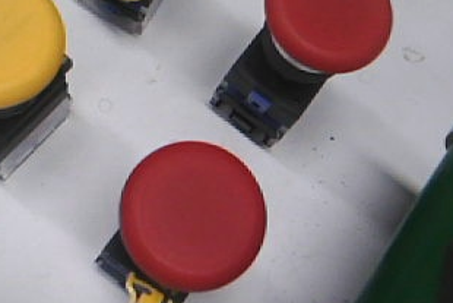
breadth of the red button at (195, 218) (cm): 4
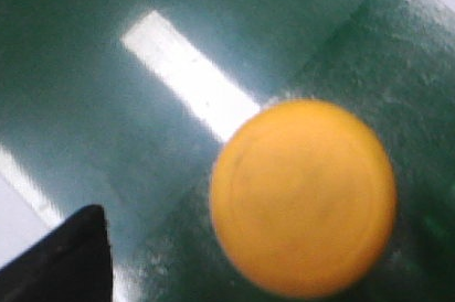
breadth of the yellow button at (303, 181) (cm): 4
